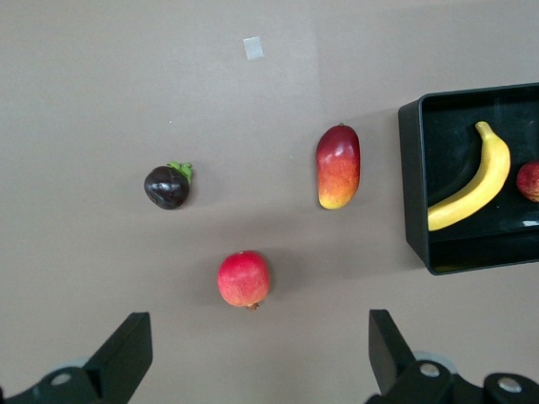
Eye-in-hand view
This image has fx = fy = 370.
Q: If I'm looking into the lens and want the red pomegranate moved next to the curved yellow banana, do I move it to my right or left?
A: left
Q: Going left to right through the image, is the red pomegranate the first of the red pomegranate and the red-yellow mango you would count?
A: yes
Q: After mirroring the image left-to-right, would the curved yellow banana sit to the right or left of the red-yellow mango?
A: left
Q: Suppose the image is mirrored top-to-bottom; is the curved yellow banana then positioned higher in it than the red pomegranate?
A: no
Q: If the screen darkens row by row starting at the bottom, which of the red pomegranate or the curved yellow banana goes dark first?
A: the red pomegranate
